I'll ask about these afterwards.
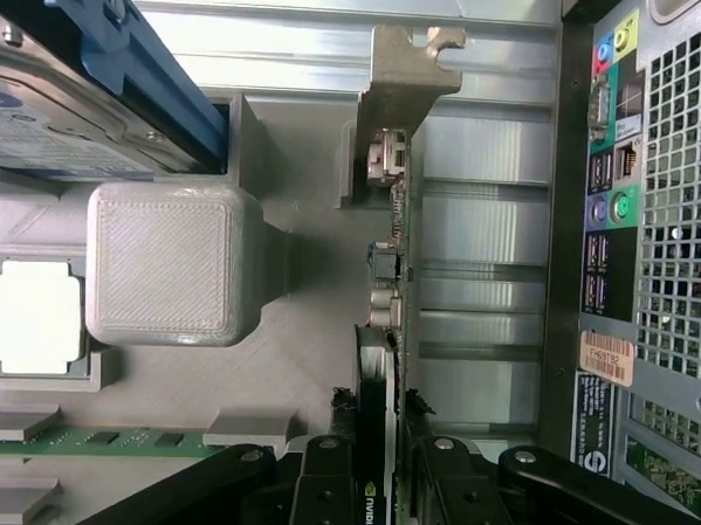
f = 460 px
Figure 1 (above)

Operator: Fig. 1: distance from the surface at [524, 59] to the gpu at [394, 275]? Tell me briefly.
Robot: It's about 14.7 centimetres.
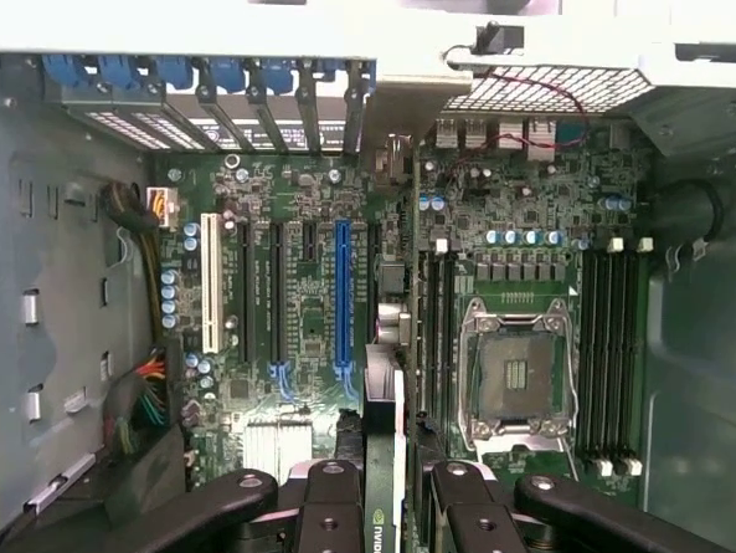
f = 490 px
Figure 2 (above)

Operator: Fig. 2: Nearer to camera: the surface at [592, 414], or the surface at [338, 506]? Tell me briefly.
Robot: That would be the surface at [338, 506].
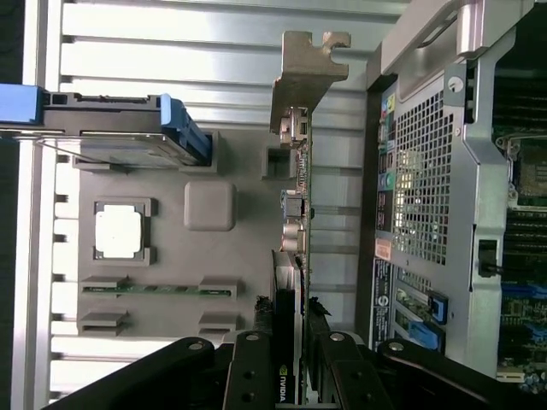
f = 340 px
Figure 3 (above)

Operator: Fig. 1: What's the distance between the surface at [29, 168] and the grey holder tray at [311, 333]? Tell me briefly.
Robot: approx 13.6 centimetres
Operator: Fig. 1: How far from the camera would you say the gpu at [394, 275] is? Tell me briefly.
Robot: The camera is 15.2 centimetres from the gpu at [394, 275].
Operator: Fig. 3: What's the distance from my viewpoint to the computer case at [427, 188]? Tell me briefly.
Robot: Its depth is about 22.9 centimetres.
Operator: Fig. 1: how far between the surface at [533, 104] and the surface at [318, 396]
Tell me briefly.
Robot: Just about 17.8 centimetres.
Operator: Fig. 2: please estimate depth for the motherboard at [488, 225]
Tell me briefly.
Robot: It's about 32.0 centimetres away.
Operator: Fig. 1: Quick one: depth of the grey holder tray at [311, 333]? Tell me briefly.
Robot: Around 22.1 centimetres.
